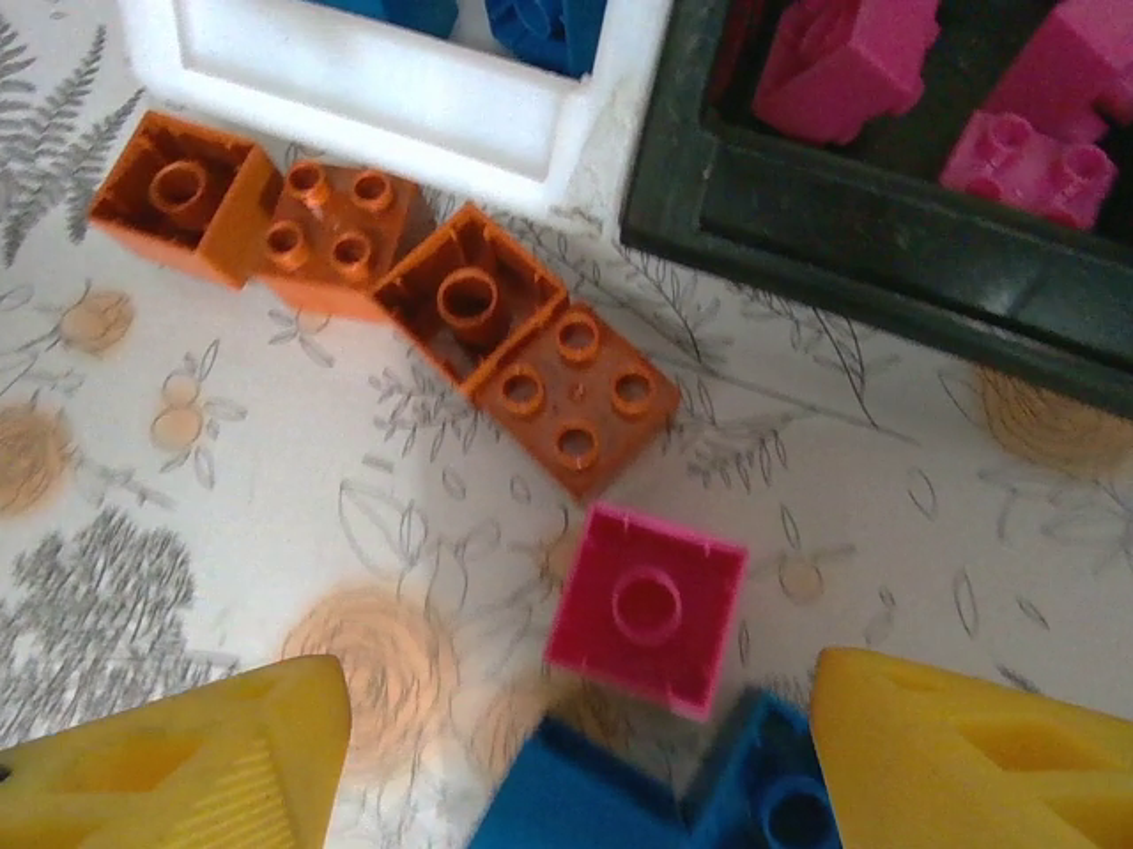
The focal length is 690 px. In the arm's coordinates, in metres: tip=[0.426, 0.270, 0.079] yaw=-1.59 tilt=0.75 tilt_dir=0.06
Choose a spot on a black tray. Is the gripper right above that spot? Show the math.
Black tray: pixel (850, 239)
Where the gripper would land: (592, 676)
Gap right in the picture ≈ 0.052 m
Gap up in the picture ≈ 0.077 m
Picture right, in the arm's axes = (cos(yaw), sin(yaw)) = (cos(-1.59), sin(-1.59)) = (-0.019, -1.000)
Picture up, in the arm's axes = (-sin(yaw), cos(yaw)) = (1.000, -0.019)
Move = gap right × picture right + gap up × picture up = 0.052 × (-0.019, -1.000) + 0.077 × (1.000, -0.019) = (0.076, -0.053) m
Target = tip + move = (0.426, 0.270) + (0.076, -0.053) = (0.502, 0.217) m
Distance to move = √(0.076² + (-0.053)²) = 0.093 m
Lined up (within 0.02 m)? 0.093 ≥ 0.02, so no
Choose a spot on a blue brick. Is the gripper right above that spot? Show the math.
Blue brick: pixel (602, 796)
Where the gripper would land: (592, 676)
Gap right in the picture ≈ 0.001 m
Gap up in the picture ≈ -0.019 m
Picture right, in the arm's axes = (cos(yaw), sin(yaw)) = (cos(-1.59), sin(-1.59)) = (-0.019, -1.000)
Picture up, in the arm's axes = (-sin(yaw), cos(yaw)) = (1.000, -0.019)
Move = gap right × picture right + gap up × picture up = 0.001 × (-0.019, -1.000) + (-0.019) × (1.000, -0.019) = (-0.019, -0.001) m
Target = tip + move = (0.426, 0.270) + (-0.019, -0.001) = (0.407, 0.269) m
Distance to move = √((-0.019)² + (-0.001)²) = 0.019 m
Lined up (within 0.02 m)? 0.019 < 0.02, so yes
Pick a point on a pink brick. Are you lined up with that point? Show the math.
Pink brick: pixel (647, 607)
Where the gripper would land: (592, 676)
Gap right in the picture ≈ 0.011 m
Gap up in the picture ≈ 0.012 m
Picture right, in the arm's axes = (cos(yaw), sin(yaw)) = (cos(-1.59), sin(-1.59)) = (-0.019, -1.000)
Picture up, in the arm's axes = (-sin(yaw), cos(yaw)) = (1.000, -0.019)
Move = gap right × picture right + gap up × picture up = 0.011 × (-0.019, -1.000) + 0.012 × (1.000, -0.019) = (0.012, -0.011) m
Target = tip + move = (0.426, 0.270) + (0.012, -0.011) = (0.438, 0.259) m
Distance to move = √(0.012² + (-0.011)²) = 0.016 m
Lined up (within 0.02 m)? 0.016 < 0.02, so yes
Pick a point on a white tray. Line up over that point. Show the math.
White tray: pixel (390, 98)
Where the gripper would land: (592, 676)
Gap right in the picture ≈ -0.038 m
Gap up in the picture ≈ 0.115 m
Picture right, in the arm's axes = (cos(yaw), sin(yaw)) = (cos(-1.59), sin(-1.59)) = (-0.019, -1.000)
Picture up, in the arm's axes = (-sin(yaw), cos(yaw)) = (1.000, -0.019)
Move = gap right × picture right + gap up × picture up = -0.038 × (-0.019, -1.000) + 0.115 × (1.000, -0.019) = (0.116, 0.036) m
Target = tip + move = (0.426, 0.270) + (0.116, 0.036) = (0.542, 0.306) m
Distance to move = √(0.116² + 0.036²) = 0.121 m
Already lined up (within 0.02 m)? 0.121 ≥ 0.02, so no
